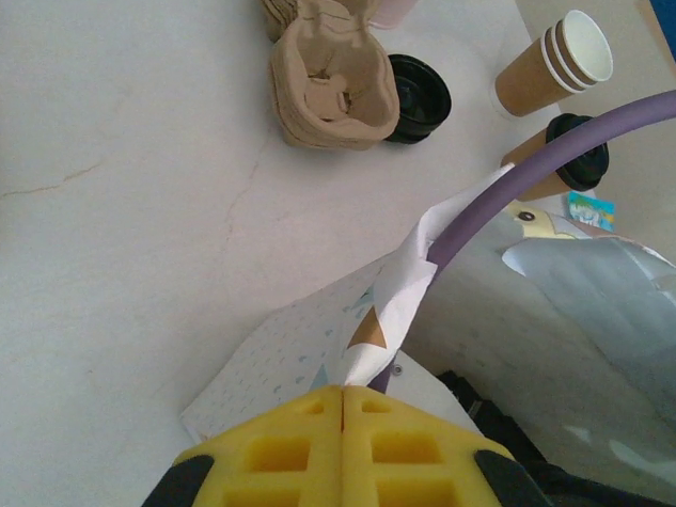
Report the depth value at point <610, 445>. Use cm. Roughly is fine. 20 cm.
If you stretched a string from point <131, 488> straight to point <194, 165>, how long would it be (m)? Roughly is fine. 0.24 m.
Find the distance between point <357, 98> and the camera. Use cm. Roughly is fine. 38 cm.
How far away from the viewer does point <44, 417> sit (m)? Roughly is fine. 0.26 m.
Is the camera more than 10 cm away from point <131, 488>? Yes.
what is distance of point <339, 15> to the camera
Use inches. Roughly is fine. 14 in.
